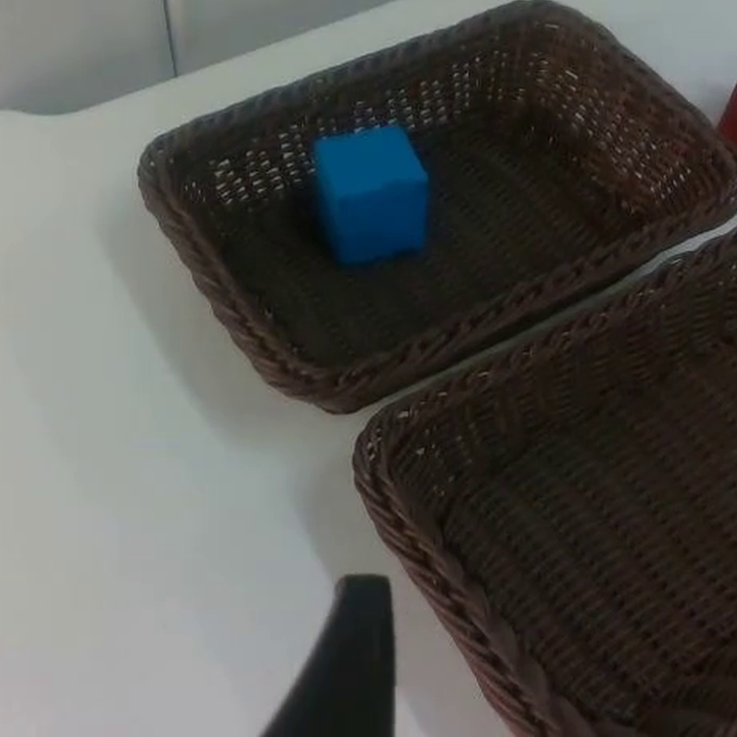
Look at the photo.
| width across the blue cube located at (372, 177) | 0.057 meters |
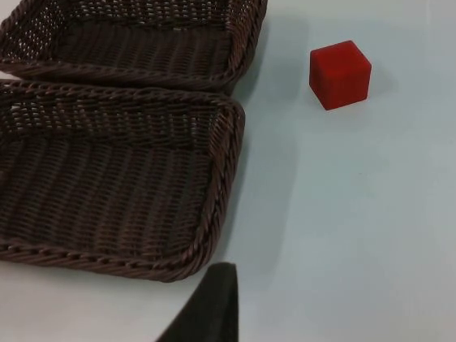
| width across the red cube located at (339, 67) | 0.071 meters |
